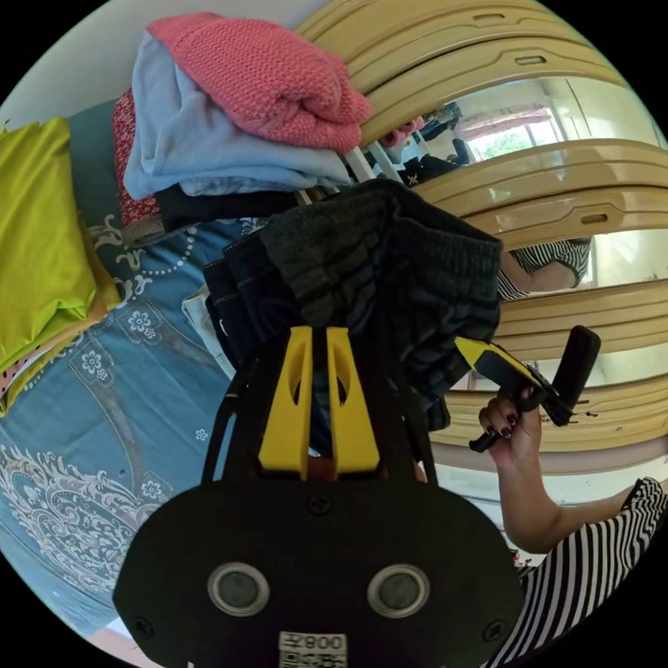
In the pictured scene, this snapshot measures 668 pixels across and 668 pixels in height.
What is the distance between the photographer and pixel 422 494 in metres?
0.048

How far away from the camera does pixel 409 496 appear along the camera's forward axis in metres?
0.048

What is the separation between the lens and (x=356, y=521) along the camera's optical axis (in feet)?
0.141

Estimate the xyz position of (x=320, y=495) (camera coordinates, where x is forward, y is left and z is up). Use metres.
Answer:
(0.048, 0.003, -0.042)

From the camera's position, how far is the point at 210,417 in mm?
405

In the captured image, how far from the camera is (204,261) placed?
41.9cm

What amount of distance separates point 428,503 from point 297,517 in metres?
0.035

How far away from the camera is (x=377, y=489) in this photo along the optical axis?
50mm

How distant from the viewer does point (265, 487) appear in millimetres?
49

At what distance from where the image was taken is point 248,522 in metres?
0.040

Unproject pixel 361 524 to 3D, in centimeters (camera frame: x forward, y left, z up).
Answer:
(4.2, -0.8, -4.6)

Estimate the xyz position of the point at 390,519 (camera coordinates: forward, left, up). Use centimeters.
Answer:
(4.3, -1.5, -4.6)

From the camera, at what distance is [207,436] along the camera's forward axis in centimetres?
39.3
